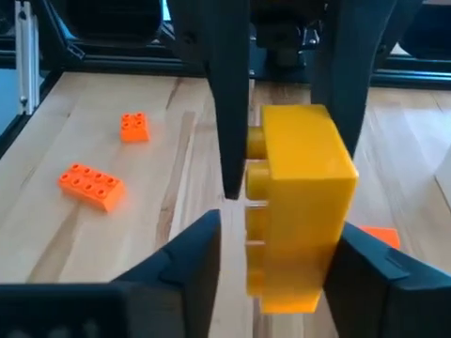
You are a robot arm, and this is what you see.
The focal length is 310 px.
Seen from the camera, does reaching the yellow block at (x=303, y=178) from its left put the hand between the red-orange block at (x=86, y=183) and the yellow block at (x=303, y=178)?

Yes

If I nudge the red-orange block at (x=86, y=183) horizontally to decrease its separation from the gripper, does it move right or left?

Right

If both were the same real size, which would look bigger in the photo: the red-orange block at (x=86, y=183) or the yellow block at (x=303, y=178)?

The yellow block

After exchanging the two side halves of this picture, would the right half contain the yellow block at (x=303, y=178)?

No

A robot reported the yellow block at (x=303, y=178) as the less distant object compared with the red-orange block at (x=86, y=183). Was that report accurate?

Yes

